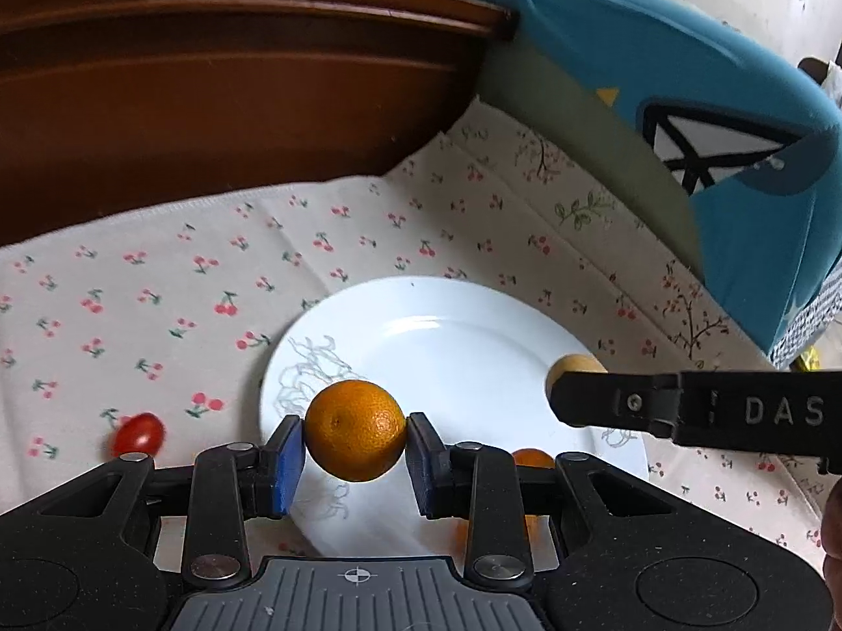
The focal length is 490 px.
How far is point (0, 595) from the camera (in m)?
0.044
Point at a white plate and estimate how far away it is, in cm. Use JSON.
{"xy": [460, 353], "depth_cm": 27.3}
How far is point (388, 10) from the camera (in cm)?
29.7
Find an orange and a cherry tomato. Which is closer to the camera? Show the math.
Orange: pixel (352, 424), depth ~ 13.7 cm
Cherry tomato: pixel (142, 433), depth ~ 18.5 cm
Compare the depths: 13.7 < 18.5
Closer to the camera: orange
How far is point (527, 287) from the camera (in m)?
0.337
